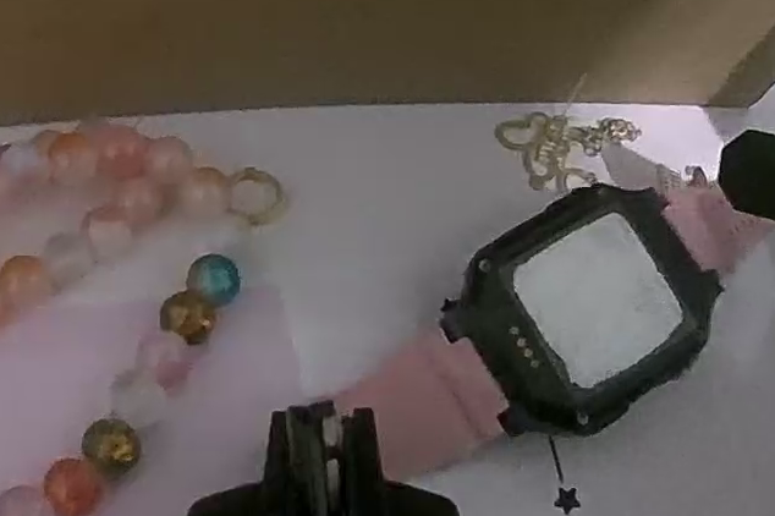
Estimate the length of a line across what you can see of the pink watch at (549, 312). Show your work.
Physical size ≈ 4.0 cm
Endpoints: (498, 238), (621, 414)
Size in the image = sqrt((621 - 498)^2 + (414 - 238)^2) = 215 px
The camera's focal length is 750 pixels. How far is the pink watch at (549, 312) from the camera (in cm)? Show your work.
Depth = focal length * physical size / size in the image = 750 * 4.0 / 215 = 14.0 cm
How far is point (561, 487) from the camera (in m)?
0.141
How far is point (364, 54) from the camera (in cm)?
15.9
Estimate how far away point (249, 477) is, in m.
0.126
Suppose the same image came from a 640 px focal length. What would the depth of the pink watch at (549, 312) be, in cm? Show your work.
Depth = focal length * physical size / size in the image = 640 * 4.0 / 215 = 11.9 cm
